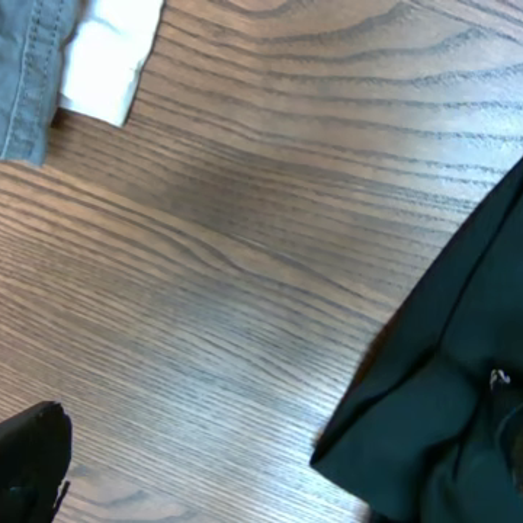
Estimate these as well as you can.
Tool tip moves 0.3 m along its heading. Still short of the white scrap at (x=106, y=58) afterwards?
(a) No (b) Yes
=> a
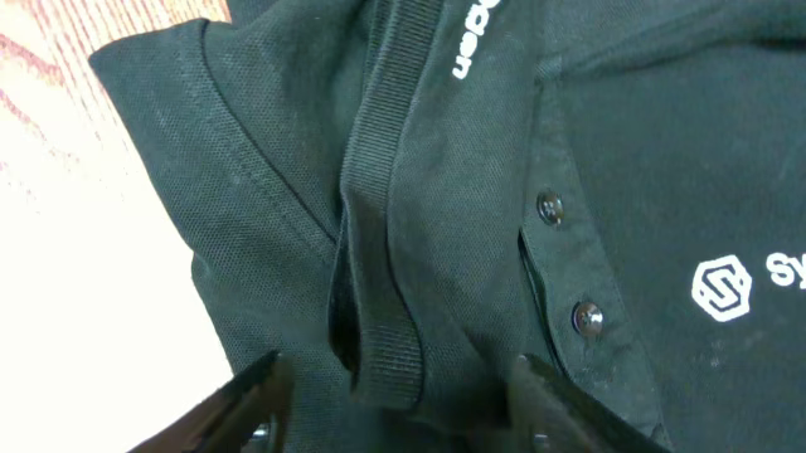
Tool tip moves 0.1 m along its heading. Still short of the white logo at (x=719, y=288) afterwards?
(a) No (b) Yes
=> a
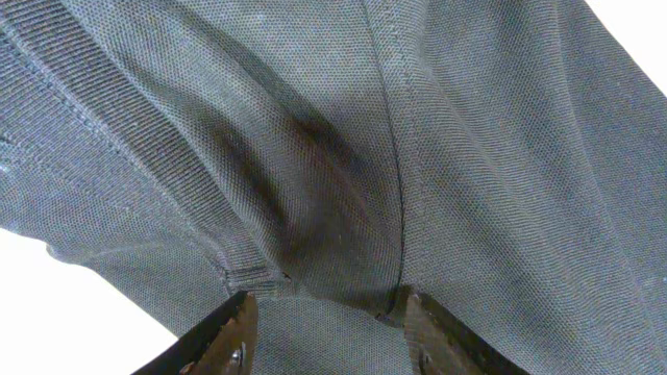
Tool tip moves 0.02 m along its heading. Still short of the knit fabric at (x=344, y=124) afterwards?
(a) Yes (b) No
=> a
